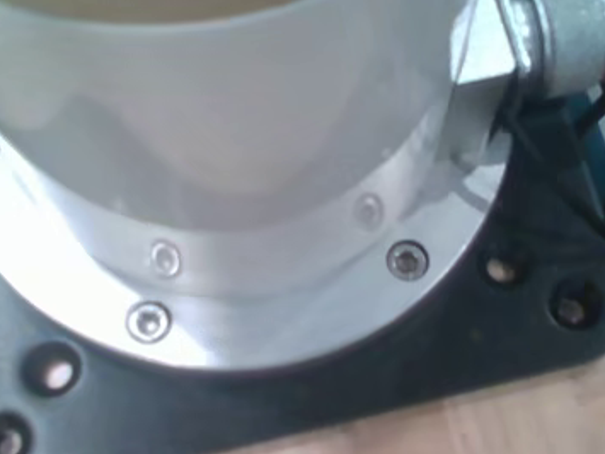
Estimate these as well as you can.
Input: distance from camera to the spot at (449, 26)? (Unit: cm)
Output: 15.1 centimeters
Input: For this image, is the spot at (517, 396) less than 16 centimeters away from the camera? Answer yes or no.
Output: no
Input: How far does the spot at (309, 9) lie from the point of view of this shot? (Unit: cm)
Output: 11.7 centimeters
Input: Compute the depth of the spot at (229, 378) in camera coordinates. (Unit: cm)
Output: 20.9 centimeters
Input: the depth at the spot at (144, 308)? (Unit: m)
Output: 0.208 meters
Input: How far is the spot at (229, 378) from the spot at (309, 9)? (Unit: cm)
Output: 10.8 centimeters
